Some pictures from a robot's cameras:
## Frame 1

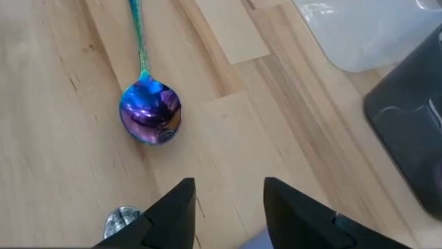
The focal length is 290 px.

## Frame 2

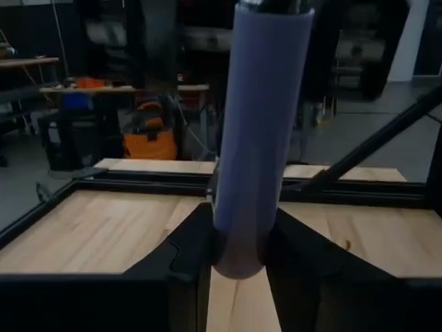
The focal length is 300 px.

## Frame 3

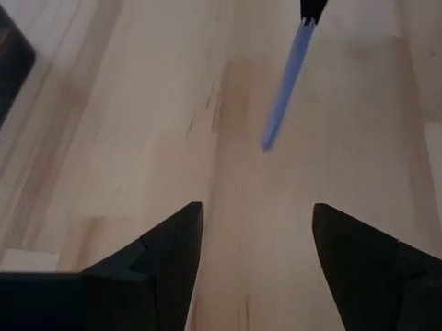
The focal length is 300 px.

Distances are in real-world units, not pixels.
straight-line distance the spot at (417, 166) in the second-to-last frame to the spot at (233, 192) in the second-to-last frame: 321 cm
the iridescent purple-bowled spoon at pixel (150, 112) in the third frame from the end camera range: 19 cm
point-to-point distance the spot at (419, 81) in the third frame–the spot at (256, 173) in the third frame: 14 cm
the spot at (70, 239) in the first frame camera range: 17 cm
